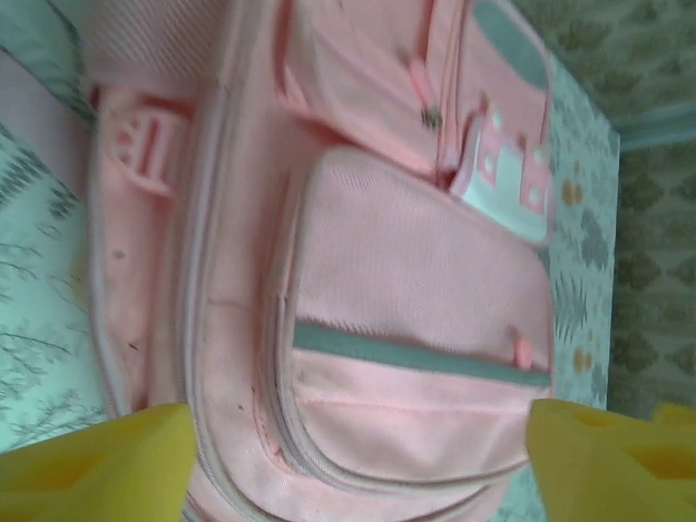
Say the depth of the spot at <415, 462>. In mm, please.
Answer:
Depth: 201 mm.
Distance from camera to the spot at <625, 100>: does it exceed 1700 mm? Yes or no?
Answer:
no
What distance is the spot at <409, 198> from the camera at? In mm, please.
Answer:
Roughly 221 mm from the viewpoint.
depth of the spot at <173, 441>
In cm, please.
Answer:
That's 8.5 cm.
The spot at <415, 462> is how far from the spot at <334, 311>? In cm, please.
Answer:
Looks like 8.6 cm.
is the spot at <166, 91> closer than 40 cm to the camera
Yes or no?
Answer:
yes
